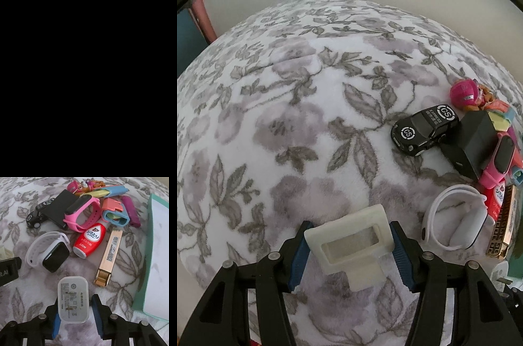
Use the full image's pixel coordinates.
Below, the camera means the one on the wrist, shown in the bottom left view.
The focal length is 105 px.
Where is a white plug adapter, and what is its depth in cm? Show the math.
Pixel: (73, 300)
Edges: (57, 300), (89, 299)
Size in the image = sqrt((89 - 57)^2 + (300 - 299)^2) = 32 px
Real size ≈ 2.7 cm
Distance = focal length * real size / size in the image = 105 * 2.7 / 32 = 8.9 cm
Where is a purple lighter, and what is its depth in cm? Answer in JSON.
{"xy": [131, 211], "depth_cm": 14.8}
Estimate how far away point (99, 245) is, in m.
0.144
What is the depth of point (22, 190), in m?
0.206
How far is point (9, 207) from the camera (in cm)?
19.5
